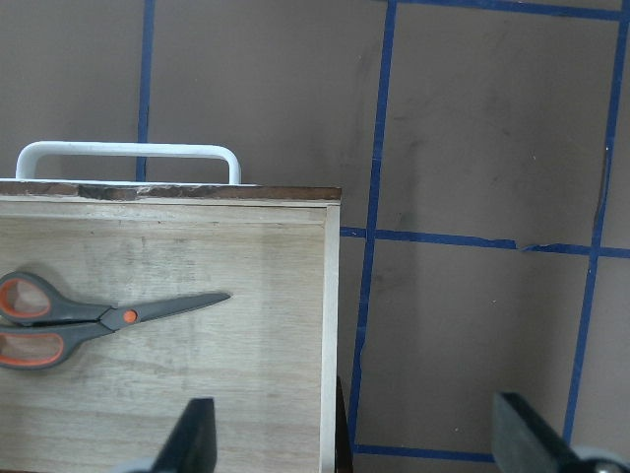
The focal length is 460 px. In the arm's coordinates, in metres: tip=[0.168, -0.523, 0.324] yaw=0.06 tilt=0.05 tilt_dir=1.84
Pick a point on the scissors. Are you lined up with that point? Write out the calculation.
Scissors: pixel (55, 324)
Spot straight below the gripper: (337, 306)
Offset right in the image ≈ -0.222 m
Offset up in the image ≈ -0.016 m
Image right, in the arm's axes = (cos(yaw), sin(yaw)) = (cos(0.06), sin(0.06)) = (0.998, 0.060)
Image up, in the arm's axes = (-sin(yaw), cos(yaw)) = (-0.060, 0.998)
Move = offset right × image right + offset up × image up = -0.222 × (0.998, 0.060) + (-0.016) × (-0.060, 0.998) = (-0.221, -0.029) m
Goal = tip + move = (0.168, -0.523) + (-0.221, -0.029) = (-0.053, -0.552) m
Length of the move = √((-0.221)² + (-0.029)²) = 0.223 m
Lined up (within 0.02 m)? 0.223 ≥ 0.02, so no
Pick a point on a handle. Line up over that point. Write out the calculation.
Handle: pixel (35, 150)
Spot straight below the gripper: (337, 306)
Offset right in the image ≈ -0.223 m
Offset up in the image ≈ 0.120 m
Image right, in the arm's axes = (cos(yaw), sin(yaw)) = (cos(0.06), sin(0.06)) = (0.998, 0.060)
Image up, in the arm's axes = (-sin(yaw), cos(yaw)) = (-0.060, 0.998)
Move = offset right × image right + offset up × image up = -0.223 × (0.998, 0.060) + 0.120 × (-0.060, 0.998) = (-0.230, 0.106) m
Goal = tip + move = (0.168, -0.523) + (-0.230, 0.106) = (-0.062, -0.417) m
Length of the move = √((-0.230)² + 0.106²) = 0.253 m
Lined up already (within 0.02 m)? 0.253 ≥ 0.02, so no
